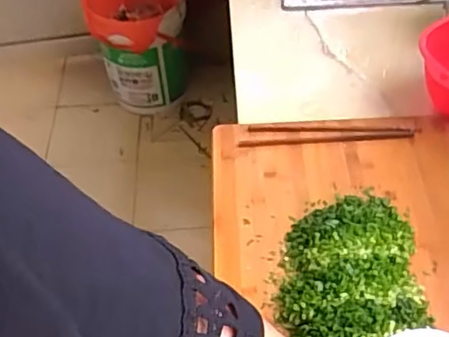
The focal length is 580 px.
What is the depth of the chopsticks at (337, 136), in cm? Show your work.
Edge pixels: (241, 137), (414, 129)
Real size ≈ 24.2 cm
Size in pixels = √((414 − 241)² + (137 − 129)²) = 173 px
Depth = focal length × real size ÷ size in pixels = 580 × 24.2 ÷ 173 = 81.1 cm
